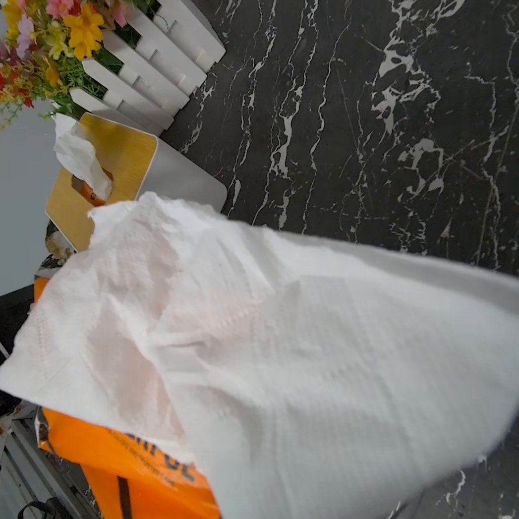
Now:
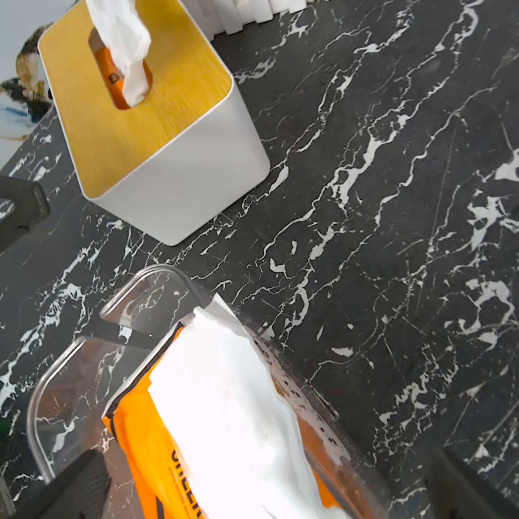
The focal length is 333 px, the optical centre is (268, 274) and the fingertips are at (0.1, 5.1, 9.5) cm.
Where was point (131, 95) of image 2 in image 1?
[101, 191]
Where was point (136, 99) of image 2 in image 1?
[105, 192]
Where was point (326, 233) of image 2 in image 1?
[283, 202]
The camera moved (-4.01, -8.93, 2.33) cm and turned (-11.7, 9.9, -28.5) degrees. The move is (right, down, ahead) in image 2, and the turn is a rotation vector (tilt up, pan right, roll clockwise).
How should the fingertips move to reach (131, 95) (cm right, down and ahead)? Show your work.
Same point in image 1: (101, 191)
Lens distortion: small
Corrected for the turn = (101, 191) rotated by (11.7, -9.9, 28.5) degrees = (95, -1)
Parallax in y = -1 - 95 = -96 px
Pixels from centre = -1 - 274 = -275 px
Depth = (focal length * move down - pixels from centre * move ahead) / parallax = (333 * (-8.93) - (-275) * 2.33) / (-96) = (-2973.69 - (-640.75)) / (-96) = -2332.94 / (-96) = 24.3 cm
Right of the camera ≈ -10.0 cm
Down from the camera ≈ -12.2 cm
Offset = (right, down, depth) - fingertips = (-10.0, -12.2, 24.3) - (0.1, 5.1, 9.5) = (-10.1, -17.3, 14.8) cm
Between the fingers? no
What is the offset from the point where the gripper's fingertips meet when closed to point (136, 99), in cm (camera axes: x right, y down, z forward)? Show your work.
Same point in image 1: (105, 192)
Lens distortion: small
Corrected for the turn = (105, 192) rotated by (11.7, -9.9, 28.5) degrees = (99, 3)
Parallax in y = 3 - 99 = -96 px
Pixels from centre = 3 - 274 = -271 px
Depth = (focal length * move down - pixels from centre * move ahead) / parallax = (333 * (-8.93) - (-271) * 2.33) / (-96) = (-2973.69 - (-631.43)) / (-96) = -2342.26 / (-96) = 24.4 cm
Right of the camera ≈ -9.6 cm
Down from the camera ≈ -12.0 cm
Offset = (right, down, depth) - fingertips = (-9.6, -12.0, 24.4) - (0.1, 5.1, 9.5) = (-9.7, -17.1, 14.9) cm
Between the fingers? no
